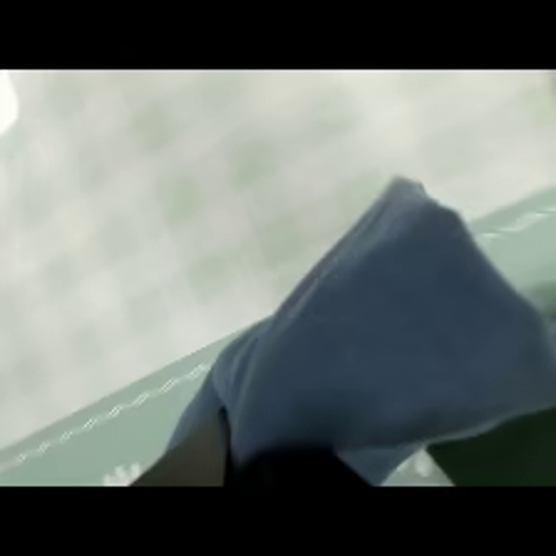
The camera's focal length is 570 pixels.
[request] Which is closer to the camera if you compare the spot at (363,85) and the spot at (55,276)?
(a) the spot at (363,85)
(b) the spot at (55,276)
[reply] a
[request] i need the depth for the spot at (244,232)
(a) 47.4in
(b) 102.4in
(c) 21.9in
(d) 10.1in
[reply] c
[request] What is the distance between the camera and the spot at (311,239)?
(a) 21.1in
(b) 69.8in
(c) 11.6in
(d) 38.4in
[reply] a
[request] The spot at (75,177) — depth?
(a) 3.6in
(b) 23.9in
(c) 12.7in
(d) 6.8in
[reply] b
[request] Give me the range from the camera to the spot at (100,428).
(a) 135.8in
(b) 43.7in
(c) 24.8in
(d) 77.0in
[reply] c
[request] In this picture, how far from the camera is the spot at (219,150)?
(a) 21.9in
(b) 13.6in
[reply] a
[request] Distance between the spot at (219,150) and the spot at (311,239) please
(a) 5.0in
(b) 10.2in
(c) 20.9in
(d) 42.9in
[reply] a
